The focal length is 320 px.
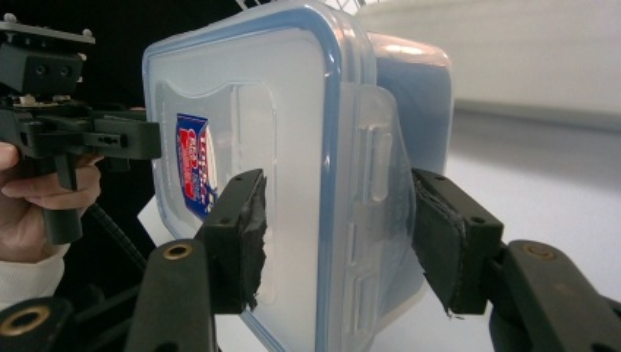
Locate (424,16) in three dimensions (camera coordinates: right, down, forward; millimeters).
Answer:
(132, -183, 366)

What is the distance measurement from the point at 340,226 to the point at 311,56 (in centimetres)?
4.7

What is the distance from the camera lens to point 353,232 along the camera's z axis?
0.090 metres

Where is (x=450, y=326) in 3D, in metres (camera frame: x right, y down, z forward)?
(0.090, 0.096, 0.202)

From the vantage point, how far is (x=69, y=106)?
0.242 m

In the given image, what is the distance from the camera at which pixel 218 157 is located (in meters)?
0.181

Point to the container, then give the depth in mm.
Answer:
(249, 94), 133 mm

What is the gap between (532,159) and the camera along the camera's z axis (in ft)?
0.749

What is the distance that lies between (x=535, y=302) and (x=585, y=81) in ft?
0.804

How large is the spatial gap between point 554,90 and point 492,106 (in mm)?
40

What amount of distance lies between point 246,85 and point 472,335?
7.65 inches

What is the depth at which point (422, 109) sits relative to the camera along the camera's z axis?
12.1 cm

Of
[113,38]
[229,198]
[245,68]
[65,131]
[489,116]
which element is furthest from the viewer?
[113,38]

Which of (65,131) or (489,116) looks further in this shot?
(489,116)

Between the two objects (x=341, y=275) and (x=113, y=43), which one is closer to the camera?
(x=341, y=275)

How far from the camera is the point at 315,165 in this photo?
9.2 cm

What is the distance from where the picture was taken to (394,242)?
0.107m

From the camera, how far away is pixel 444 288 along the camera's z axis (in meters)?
0.082
